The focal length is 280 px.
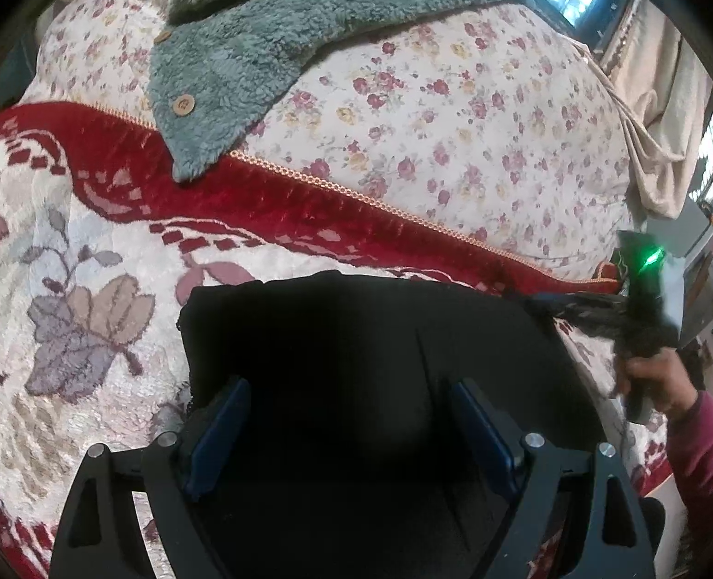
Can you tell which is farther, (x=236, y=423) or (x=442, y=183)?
(x=442, y=183)

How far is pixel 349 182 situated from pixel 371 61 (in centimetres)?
18.9

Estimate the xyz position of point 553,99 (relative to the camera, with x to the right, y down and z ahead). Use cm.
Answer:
(38.1, -37.2, 35.0)

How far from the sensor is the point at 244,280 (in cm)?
22.3

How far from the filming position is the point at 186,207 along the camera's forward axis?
10.29 inches

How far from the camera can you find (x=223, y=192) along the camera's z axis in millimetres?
279

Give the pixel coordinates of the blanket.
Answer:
(78, 279)

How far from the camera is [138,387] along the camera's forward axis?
0.394ft

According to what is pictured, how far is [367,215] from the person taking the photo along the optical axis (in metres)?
0.35

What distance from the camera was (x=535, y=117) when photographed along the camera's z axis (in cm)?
36.8

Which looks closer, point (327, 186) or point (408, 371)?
point (408, 371)

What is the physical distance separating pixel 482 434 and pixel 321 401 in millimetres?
66

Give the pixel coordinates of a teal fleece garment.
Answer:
(244, 62)

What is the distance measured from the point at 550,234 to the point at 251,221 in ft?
1.80

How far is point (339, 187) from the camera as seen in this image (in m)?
0.33

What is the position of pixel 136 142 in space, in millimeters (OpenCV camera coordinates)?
(-254, -176, 221)

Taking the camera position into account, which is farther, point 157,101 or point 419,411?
point 157,101

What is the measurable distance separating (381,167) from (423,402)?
1.004 ft

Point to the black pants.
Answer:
[354,343]

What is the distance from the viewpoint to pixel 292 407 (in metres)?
0.11

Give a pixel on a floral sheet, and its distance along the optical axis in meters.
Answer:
(446, 122), 0.345 meters
